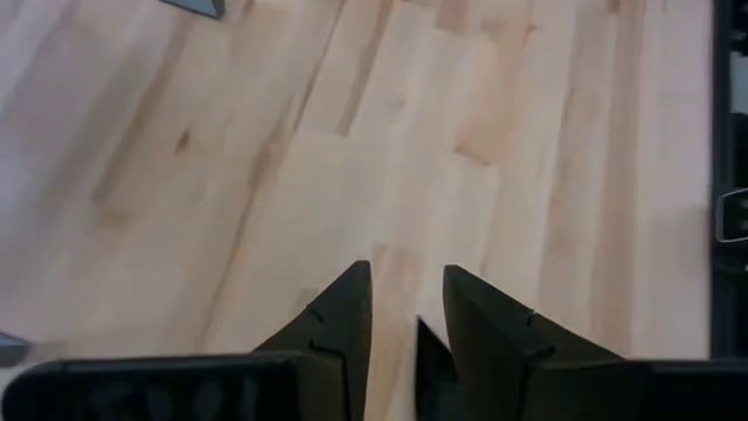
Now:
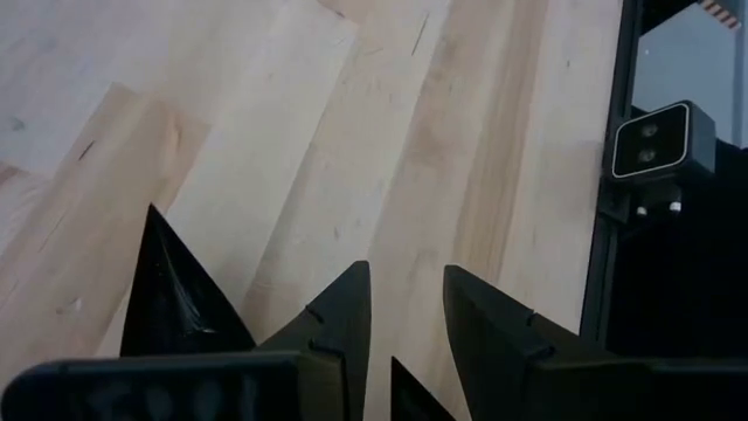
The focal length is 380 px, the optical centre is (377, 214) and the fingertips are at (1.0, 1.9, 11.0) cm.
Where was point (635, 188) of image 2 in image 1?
[745, 250]
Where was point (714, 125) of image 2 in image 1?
out of view
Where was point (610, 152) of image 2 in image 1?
[715, 219]
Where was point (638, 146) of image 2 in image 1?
[739, 216]
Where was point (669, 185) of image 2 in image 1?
out of view
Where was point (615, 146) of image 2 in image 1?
[719, 214]
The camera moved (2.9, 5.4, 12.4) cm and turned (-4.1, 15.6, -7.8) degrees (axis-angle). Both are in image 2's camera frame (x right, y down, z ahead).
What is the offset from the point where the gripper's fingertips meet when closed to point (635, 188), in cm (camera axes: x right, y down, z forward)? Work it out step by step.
In image 1: (745, 250)
Lens distortion: small
Corrected for the turn = (745, 250) rotated by (4.1, -15.6, 7.8) degrees = (577, 253)
Shift in y = 253 − 188 = 65 px
Pixels from centre = 253 − 214 = 39 px
Depth = (focal length × move down − pixels from centre × move ahead) / shift = (380 × 5.4 − 39 × 12.4) / 65 = (2052 − 483.6) / 65 = 1568.4 / 65 = 24.1 cm
Right of the camera ≈ 16.5 cm
Down from the camera ≈ -1.7 cm
From the fingertips = (right, down, depth) − fingertips = (16.5, -1.7, 24.1) − (1.0, 1.9, 11.0) = (15.5, -3.6, 13.1) cm
Is that point where the fingertips would close? no
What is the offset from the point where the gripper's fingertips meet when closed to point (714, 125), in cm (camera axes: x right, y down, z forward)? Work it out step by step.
In image 1: out of view, so can't triangulate
Estimated depth ≈ 22.8 cm
Right of the camera ≈ 20.5 cm
Down from the camera ≈ -5.4 cm
From the fingertips = (right, down, depth) − fingertips = (20.5, -5.4, 22.8) − (1.0, 1.9, 11.0) = (19.5, -7.3, 11.8) cm
Is that point where the fingertips would close? no
